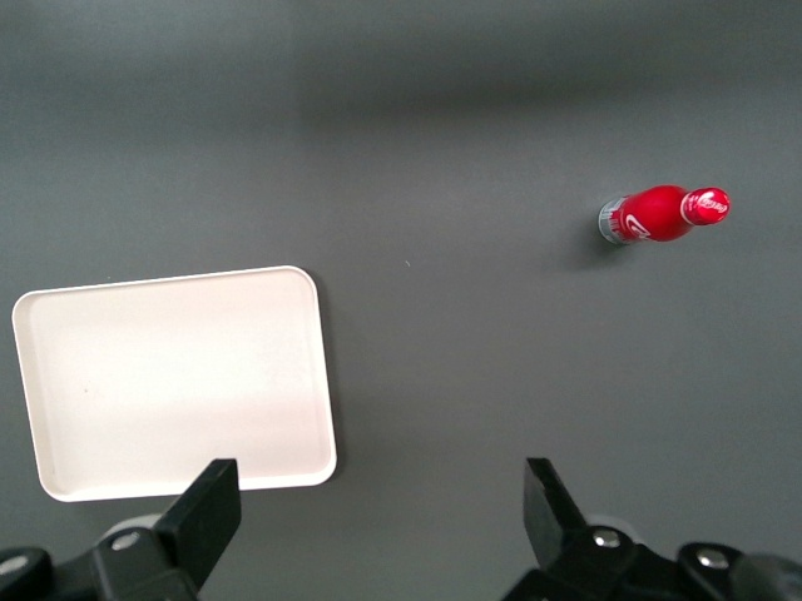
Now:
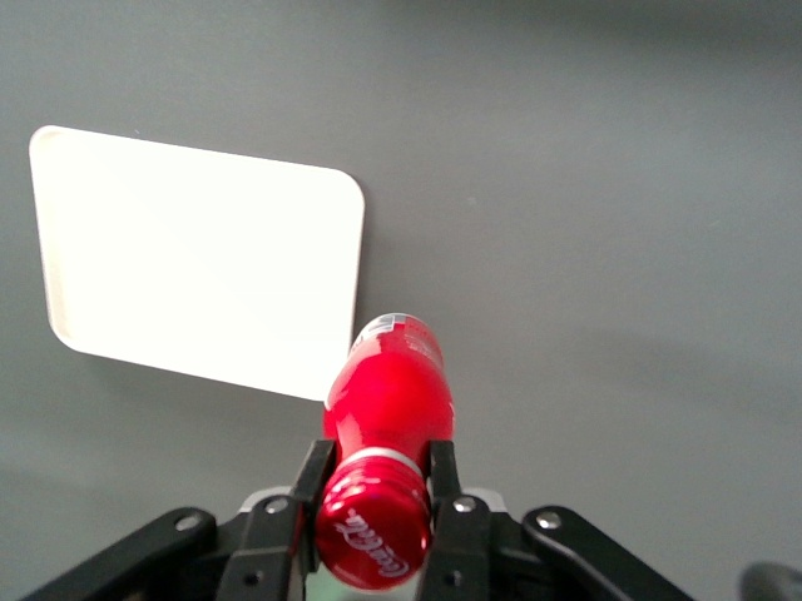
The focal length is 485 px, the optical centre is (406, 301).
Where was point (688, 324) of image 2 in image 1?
[618, 318]
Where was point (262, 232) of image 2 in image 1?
[233, 336]
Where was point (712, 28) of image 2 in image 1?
[546, 92]
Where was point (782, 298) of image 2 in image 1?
[682, 275]
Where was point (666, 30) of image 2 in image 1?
[514, 101]
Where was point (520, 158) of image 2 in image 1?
[436, 218]
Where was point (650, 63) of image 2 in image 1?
[511, 125]
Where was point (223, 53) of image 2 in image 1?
[175, 196]
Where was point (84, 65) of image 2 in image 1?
[57, 234]
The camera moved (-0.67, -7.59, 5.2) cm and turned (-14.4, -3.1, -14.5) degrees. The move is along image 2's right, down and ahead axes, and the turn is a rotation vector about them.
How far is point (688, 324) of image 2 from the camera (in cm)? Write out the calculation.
Match in image 1: (618, 318)
Lens distortion: small
Corrected for the turn = (618, 318) rotated by (14.4, 3.1, 14.5) degrees = (656, 253)
Shift in y = 253 - 324 = -71 px
Pixels from centre = 253 - 301 = -48 px
Depth = (focal length * move down - pixels from centre * move ahead) / shift = (485 * (-7.59) - (-48) * 5.2) / (-71) = (-3681.15 - (-249.6)) / (-71) = -3431.55 / (-71) = 48.3 cm
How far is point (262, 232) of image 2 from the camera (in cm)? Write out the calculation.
Match in image 1: (233, 336)
Lens distortion: small
Corrected for the turn = (233, 336) rotated by (14.4, 3.1, 14.5) degrees = (270, 173)
Shift in y = 173 - 232 = -59 px
Pixels from centre = 173 - 301 = -128 px
Depth = (focal length * move down - pixels from centre * move ahead) / shift = (485 * (-7.59) - (-128) * 5.2) / (-59) = (-3681.15 - (-665.6)) / (-59) = -3015.55 / (-59) = 51.1 cm
